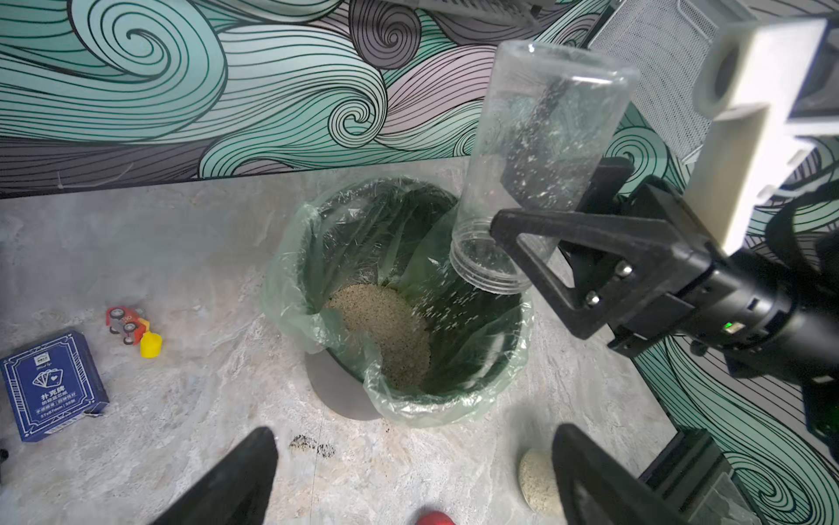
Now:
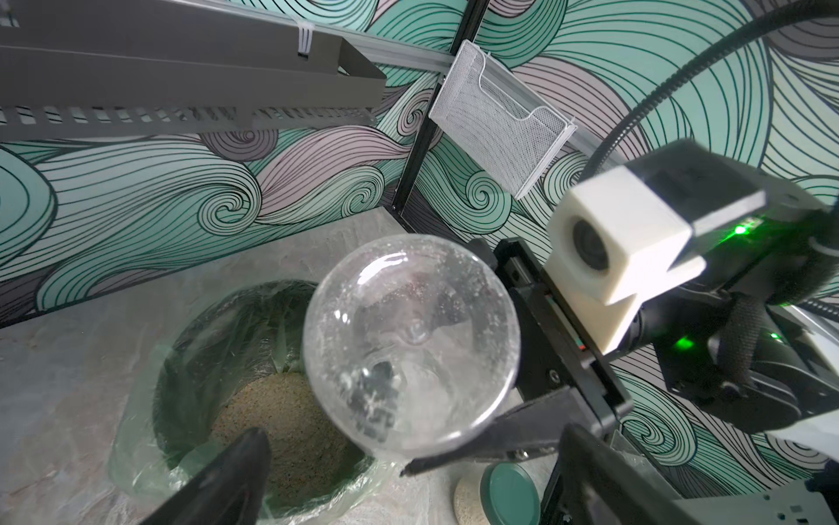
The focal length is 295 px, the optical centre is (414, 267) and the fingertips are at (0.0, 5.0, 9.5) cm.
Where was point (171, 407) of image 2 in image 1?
[308, 266]
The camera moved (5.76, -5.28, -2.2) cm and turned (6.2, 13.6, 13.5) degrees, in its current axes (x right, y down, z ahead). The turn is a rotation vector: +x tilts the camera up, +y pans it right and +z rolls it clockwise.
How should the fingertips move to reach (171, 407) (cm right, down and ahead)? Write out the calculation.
Match in image 1: (308, 266)
Lens distortion: small, but non-square pixels can throw off triangulation
Depth ≈ 22.5 cm
Right of the camera ≈ -18.6 cm
Down from the camera ≈ 10.0 cm
From the fingertips = (right, down, depth) - fingertips = (-18.6, 10.0, 22.5) - (0.0, 5.0, 9.5) = (-18.6, 5.0, 13.0) cm
Would closing now pinch that exact spot? no
